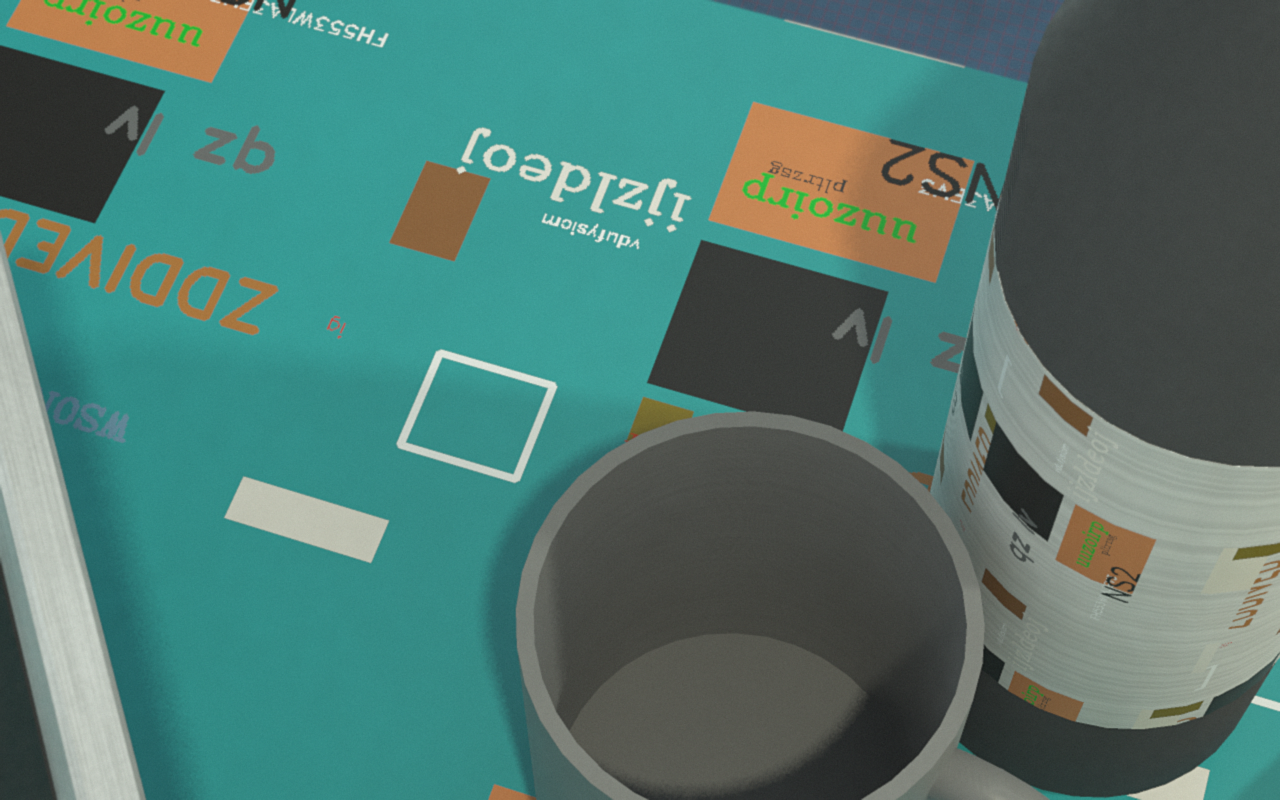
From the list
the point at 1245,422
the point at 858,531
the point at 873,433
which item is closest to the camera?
the point at 1245,422

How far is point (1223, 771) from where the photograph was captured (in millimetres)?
485

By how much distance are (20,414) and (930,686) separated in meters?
0.203

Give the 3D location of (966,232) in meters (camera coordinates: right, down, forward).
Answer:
(0.077, -0.040, 0.550)

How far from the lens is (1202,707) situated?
444mm

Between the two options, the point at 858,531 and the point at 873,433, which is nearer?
the point at 858,531

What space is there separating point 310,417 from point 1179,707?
0.204 meters

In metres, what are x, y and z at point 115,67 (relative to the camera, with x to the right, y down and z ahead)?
(-0.129, -0.082, 0.574)

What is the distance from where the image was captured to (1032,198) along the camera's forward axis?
340 mm

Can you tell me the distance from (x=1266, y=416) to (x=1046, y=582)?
3.08 inches

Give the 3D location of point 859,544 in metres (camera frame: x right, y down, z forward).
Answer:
(0.041, 0.027, 0.439)

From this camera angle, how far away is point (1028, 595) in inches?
16.38

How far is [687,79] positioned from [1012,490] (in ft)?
0.679

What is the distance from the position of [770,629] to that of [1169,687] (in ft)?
0.309

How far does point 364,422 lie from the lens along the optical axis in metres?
0.526

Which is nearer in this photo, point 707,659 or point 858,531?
point 858,531

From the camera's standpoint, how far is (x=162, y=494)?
51.7 cm

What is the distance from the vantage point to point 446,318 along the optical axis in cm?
53.9

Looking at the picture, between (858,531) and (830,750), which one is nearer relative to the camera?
(858,531)

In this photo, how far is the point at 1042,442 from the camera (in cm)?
37.5

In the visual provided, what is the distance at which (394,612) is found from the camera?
1.651 ft

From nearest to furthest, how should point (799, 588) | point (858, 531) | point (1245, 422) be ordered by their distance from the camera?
1. point (1245, 422)
2. point (858, 531)
3. point (799, 588)

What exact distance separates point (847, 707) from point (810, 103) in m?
0.159
